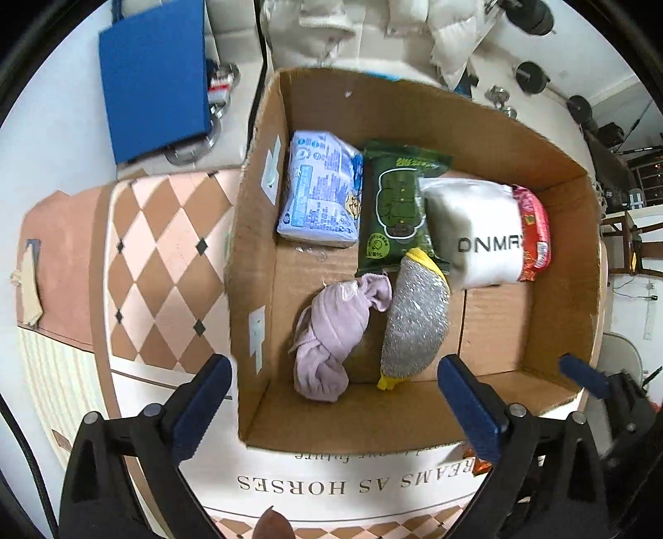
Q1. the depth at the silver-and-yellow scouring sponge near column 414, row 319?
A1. 0.195 m

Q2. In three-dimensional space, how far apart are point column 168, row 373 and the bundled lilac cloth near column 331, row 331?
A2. 0.192 m

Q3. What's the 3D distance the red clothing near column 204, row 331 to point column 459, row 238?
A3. Not found

